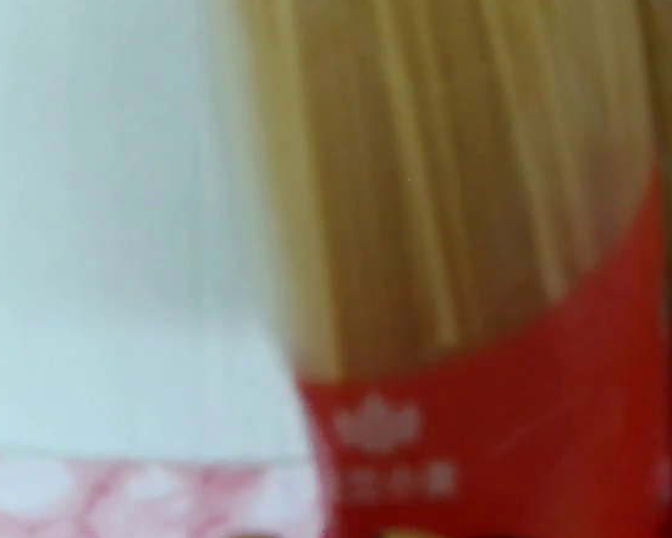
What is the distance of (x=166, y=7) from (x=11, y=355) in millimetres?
77

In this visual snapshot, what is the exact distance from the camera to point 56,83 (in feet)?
0.507

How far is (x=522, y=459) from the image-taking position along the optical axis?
106 millimetres

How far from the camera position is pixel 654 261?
11.1 centimetres

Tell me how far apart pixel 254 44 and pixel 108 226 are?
2.24 inches

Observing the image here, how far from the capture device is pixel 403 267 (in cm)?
10.9

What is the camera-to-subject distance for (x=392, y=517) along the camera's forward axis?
10.9 cm

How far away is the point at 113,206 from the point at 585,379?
95 millimetres

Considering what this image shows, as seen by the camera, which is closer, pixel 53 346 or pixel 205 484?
pixel 53 346

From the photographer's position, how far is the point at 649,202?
0.111 metres

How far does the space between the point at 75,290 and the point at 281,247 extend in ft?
0.195

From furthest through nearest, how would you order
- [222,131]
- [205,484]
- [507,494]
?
1. [205,484]
2. [222,131]
3. [507,494]

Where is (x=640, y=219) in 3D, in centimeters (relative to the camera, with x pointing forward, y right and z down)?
(10.9, 4.3, -0.6)

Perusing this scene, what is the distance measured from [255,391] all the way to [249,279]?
22 millimetres

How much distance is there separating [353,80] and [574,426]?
0.184ft

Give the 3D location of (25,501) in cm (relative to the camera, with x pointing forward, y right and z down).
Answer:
(22.5, -9.2, 7.2)

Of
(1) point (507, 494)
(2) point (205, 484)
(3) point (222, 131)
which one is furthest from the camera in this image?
(2) point (205, 484)

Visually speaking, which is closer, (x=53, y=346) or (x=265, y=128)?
(x=265, y=128)

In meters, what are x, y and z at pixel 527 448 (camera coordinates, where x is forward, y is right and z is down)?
(0.106, 0.026, 0.024)

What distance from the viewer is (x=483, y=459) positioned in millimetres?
107

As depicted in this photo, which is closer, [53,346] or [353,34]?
[353,34]

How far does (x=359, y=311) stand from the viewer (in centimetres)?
11.1

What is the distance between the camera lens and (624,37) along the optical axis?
110 millimetres
